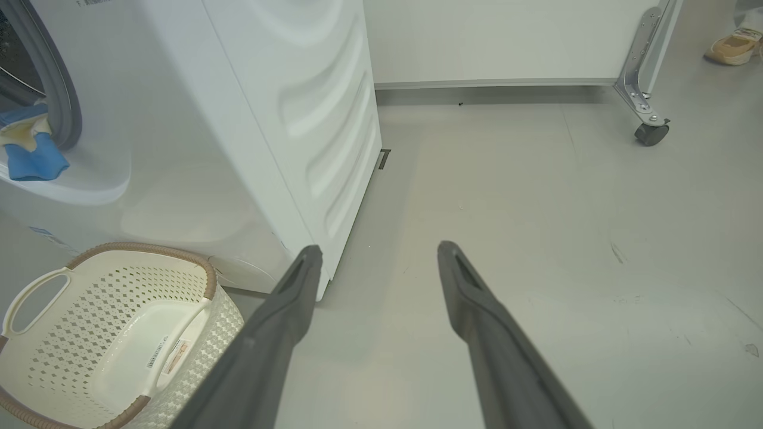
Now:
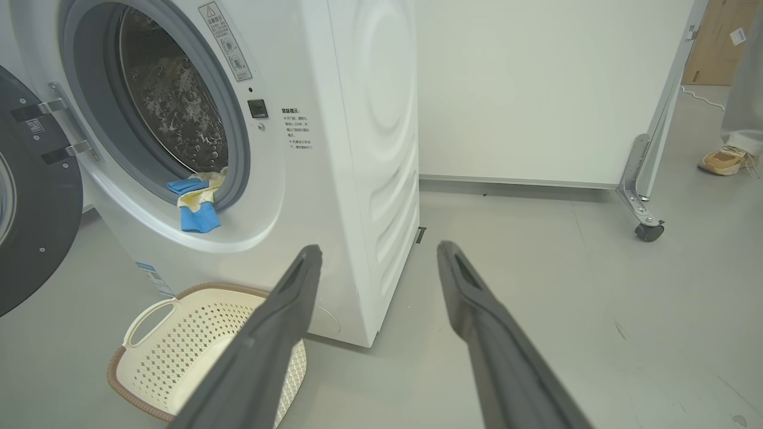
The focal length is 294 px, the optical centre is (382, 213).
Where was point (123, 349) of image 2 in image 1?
[5, 339]
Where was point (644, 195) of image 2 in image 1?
[644, 92]
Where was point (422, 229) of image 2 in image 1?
[385, 151]
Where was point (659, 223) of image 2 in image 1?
[664, 122]
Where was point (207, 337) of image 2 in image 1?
[128, 306]
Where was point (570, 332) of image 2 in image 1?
[559, 258]
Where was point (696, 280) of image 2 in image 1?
[703, 186]
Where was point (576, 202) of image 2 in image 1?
[567, 105]
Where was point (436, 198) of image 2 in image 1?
[401, 113]
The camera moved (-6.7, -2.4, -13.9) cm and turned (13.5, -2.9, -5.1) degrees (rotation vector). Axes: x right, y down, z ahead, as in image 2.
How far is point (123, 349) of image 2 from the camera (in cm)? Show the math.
Match in image 1: (5, 339)
Lens distortion: too large to triangulate
Estimated depth ≈ 47.3 cm
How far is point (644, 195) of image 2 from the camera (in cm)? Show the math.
Match in image 1: (644, 92)
Lens distortion: too large to triangulate
Estimated depth ≈ 94.5 cm
